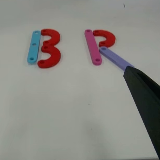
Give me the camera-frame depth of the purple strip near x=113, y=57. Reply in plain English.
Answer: From where the picture was taken, the purple strip near x=113, y=57 is about 13.5 inches away.
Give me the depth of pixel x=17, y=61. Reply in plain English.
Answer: From where the picture was taken, pixel x=17, y=61 is about 13.0 inches away.
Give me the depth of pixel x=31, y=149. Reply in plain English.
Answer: From where the picture was taken, pixel x=31, y=149 is about 8.4 inches away.
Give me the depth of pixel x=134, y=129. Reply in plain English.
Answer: From where the picture was taken, pixel x=134, y=129 is about 9.7 inches away.
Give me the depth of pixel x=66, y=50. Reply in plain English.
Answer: From where the picture was taken, pixel x=66, y=50 is about 14.2 inches away.
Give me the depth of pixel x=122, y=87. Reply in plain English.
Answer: From where the picture was taken, pixel x=122, y=87 is about 11.8 inches away.
